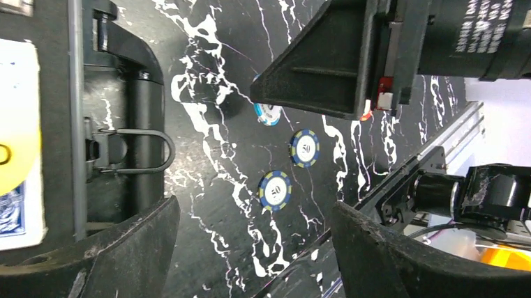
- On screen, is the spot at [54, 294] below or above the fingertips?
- below
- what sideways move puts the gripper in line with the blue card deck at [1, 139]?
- left 9.5 centimeters
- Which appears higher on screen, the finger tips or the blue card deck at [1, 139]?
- the blue card deck at [1, 139]
